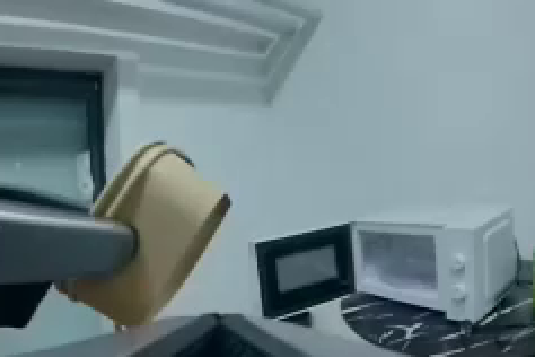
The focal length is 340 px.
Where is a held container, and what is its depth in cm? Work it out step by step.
Location: (161, 204)
Edges: (99, 310), (190, 162)
Size in the image = √((190 − 99)² + (310 − 162)²) = 174 px
Actual size ≈ 9.4 cm
Depth = focal length × actual size / size in the image = 340 × 9.4 / 174 = 18.4 cm
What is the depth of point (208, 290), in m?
1.835
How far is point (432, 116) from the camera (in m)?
1.389
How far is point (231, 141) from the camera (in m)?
2.057
